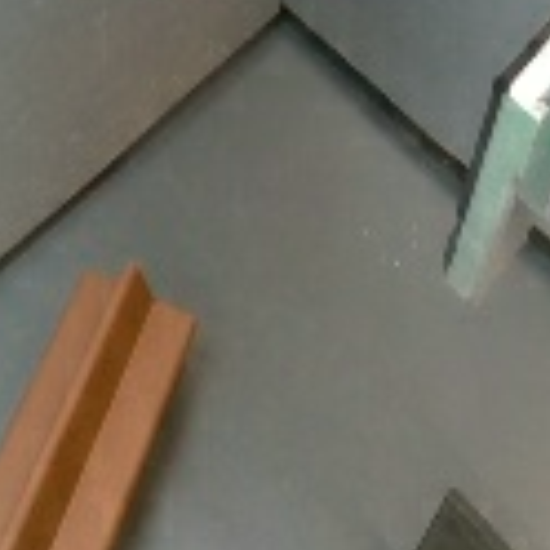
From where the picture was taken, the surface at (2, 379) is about 312 mm away.
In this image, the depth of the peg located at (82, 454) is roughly 258 mm.
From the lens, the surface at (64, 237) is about 344 mm away.
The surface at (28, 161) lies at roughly 333 mm from the camera.
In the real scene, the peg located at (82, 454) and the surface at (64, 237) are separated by 112 mm, point to point.
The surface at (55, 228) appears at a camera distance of 346 mm.
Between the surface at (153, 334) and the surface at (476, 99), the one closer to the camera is the surface at (153, 334).
